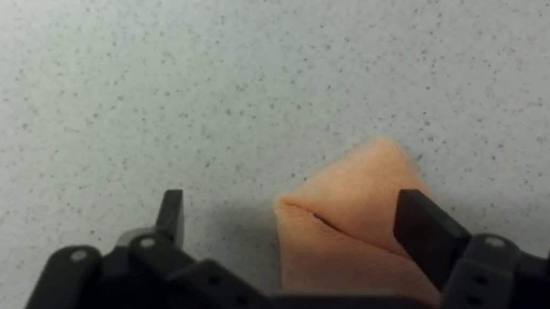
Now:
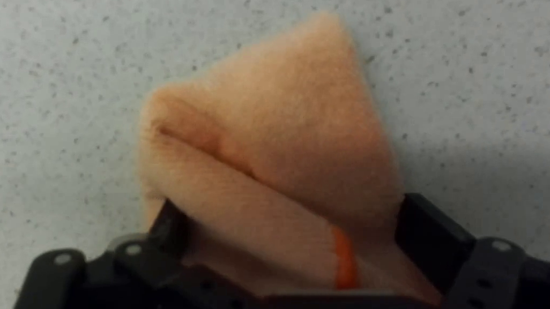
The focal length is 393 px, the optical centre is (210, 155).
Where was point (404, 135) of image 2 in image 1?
[452, 207]
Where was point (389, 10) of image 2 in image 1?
[428, 123]
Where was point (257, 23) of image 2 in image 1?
[335, 140]
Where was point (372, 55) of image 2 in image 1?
[421, 154]
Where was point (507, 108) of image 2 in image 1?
[526, 181]
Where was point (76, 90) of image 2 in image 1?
[207, 199]
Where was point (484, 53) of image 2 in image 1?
[501, 145]
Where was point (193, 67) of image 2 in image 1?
[292, 174]
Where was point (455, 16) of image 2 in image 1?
[475, 123]
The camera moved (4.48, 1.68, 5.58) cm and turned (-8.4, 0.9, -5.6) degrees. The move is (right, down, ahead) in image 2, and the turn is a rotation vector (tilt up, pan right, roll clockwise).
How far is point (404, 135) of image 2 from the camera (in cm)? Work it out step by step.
Match in image 1: (452, 207)
Lens distortion: small
Without the rotation = (452, 207) rotated by (8.4, -0.9, 5.6) degrees = (437, 171)
Disparity in y = 171 − 135 = 36 px
Pixels from centre = 171 − 155 = 16 px
Depth = (focal length × move down − pixels from centre × move ahead) / disparity = (393 × 1.68 − 16 × 5.58) / 36 = (660.24 − 89.28) / 36 = 570.96 / 36 = 15.9 cm
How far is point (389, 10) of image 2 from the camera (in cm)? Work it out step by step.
Match in image 1: (428, 123)
Lens distortion: small
Without the rotation = (428, 123) rotated by (8.4, -0.9, 5.6) degrees = (429, 86)
Disparity in y = 86 − 10 = 76 px
Pixels from centre = 86 − 155 = -69 px
Depth = (focal length × move down − pixels from centre × move ahead) / disparity = (393 × 1.68 − (-69) × 5.58) / 76 = (660.24 − (-385.02)) / 76 = 1045.26 / 76 = 13.8 cm
